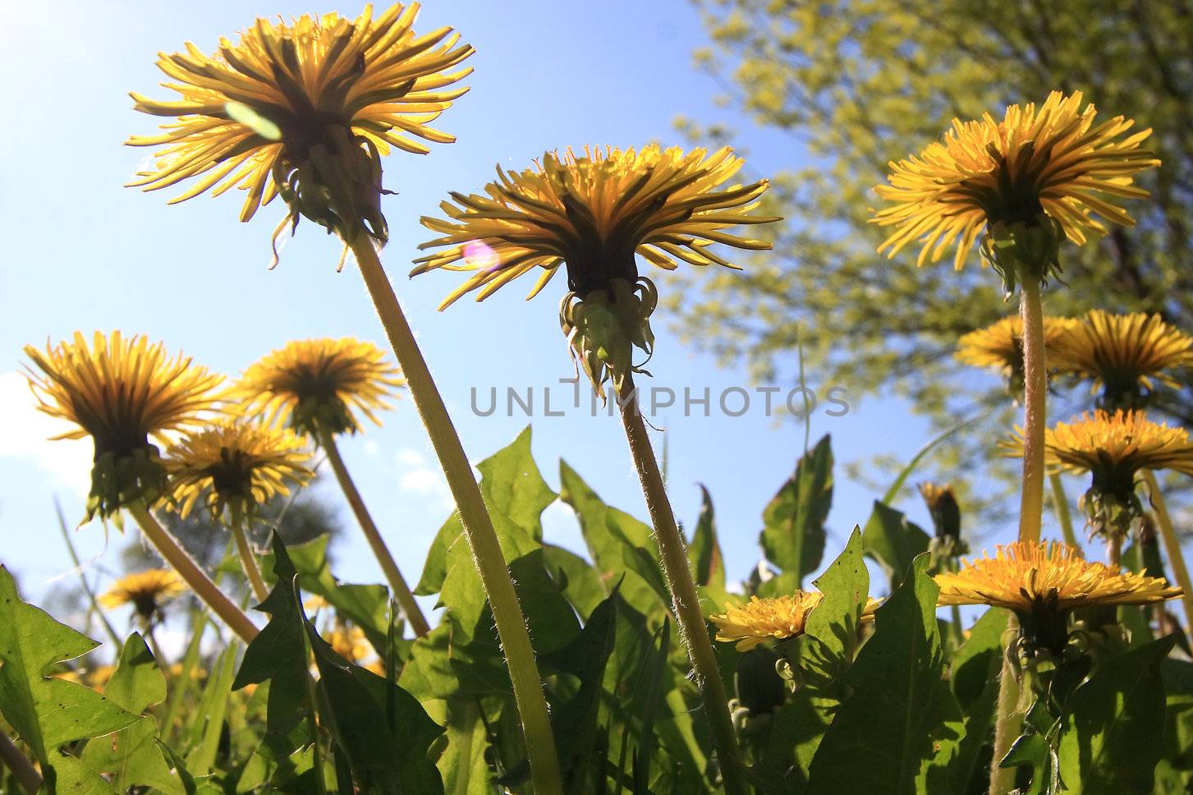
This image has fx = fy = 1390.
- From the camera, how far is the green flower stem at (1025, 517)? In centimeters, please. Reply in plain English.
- Along the camera's viewing axis, the green flower stem at (1025, 517) is 20.6cm out.
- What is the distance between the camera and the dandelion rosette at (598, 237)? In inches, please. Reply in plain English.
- The estimated depth of the dandelion rosette at (598, 237) from the camera is 7.4in.
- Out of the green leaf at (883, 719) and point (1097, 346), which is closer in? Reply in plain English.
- Comparing the green leaf at (883, 719) with point (1097, 346), the nearer to the camera is the green leaf at (883, 719).
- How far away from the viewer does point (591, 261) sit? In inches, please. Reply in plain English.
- The depth of point (591, 261) is 7.4in.
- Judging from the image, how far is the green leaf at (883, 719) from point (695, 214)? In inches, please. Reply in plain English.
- Point (695, 214) lies at a distance from the green leaf at (883, 719) of about 2.8in.
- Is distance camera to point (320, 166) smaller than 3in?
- no
